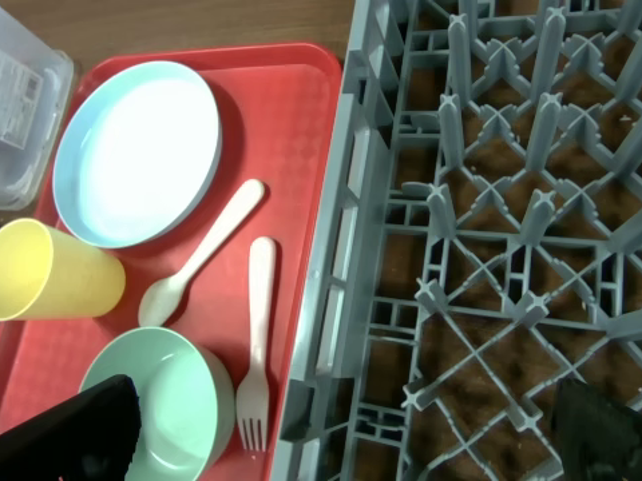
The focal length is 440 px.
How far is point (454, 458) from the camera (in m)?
0.268
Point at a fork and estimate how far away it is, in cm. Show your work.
Position in the image: (252, 393)
Opposite edges: (250, 449), (259, 238)
Size in the image = sqrt((259 - 250)^2 + (449 - 238)^2) = 211 px
Actual size: about 15.4 cm
Depth = focal length * actual size / size in the image = 440 * 15.4 / 211 = 32.1 cm
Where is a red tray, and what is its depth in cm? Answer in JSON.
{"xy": [273, 80], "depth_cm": 39.1}
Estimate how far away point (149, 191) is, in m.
0.397
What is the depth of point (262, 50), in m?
0.386
